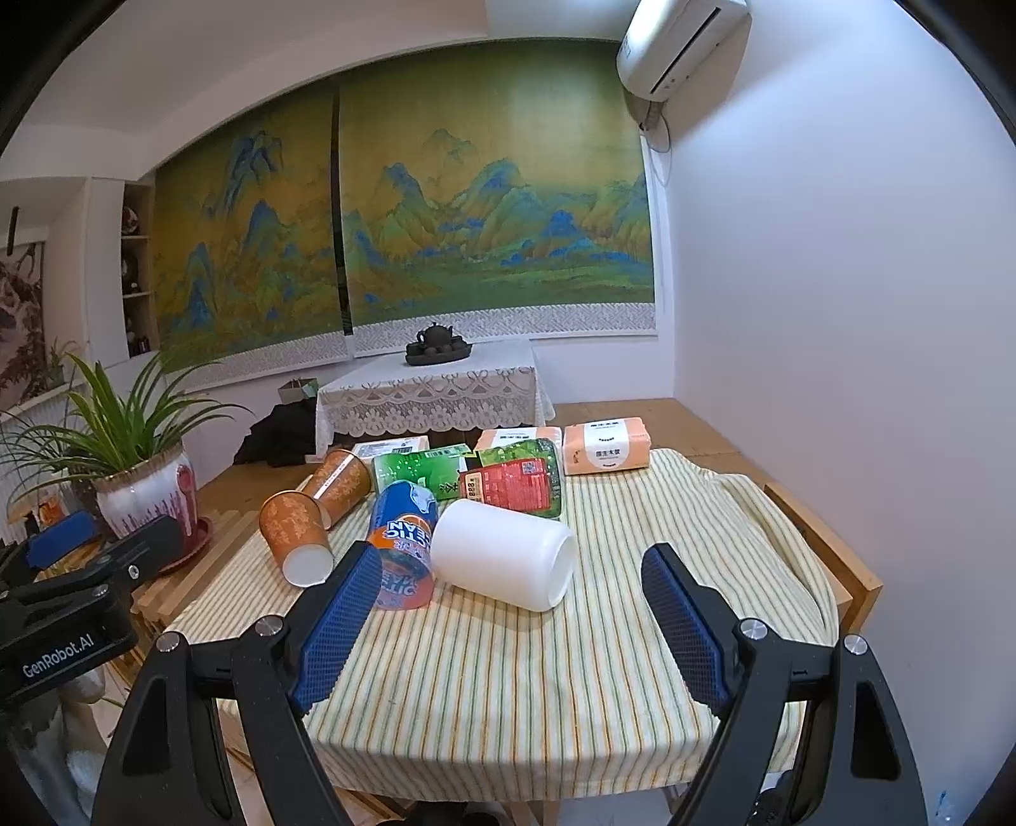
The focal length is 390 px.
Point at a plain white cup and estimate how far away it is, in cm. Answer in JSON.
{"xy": [505, 551], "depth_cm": 27.3}
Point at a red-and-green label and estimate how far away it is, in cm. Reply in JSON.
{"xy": [515, 487], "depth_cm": 37.2}
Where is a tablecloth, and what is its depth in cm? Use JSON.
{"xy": [572, 668], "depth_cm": 23.5}
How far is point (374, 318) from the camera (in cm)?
178.0
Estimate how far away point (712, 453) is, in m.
1.253
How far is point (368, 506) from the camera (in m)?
0.471
